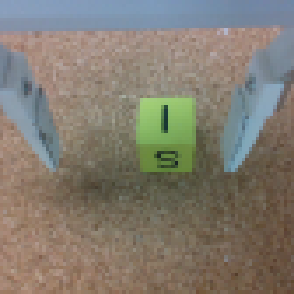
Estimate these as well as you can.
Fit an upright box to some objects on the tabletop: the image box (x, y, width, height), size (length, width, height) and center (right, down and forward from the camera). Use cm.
1. yellow-green letter cube: [136, 98, 60, 74]; [3.5, 3.4, 3.5]; [1.3, -0.6, 23.1] cm

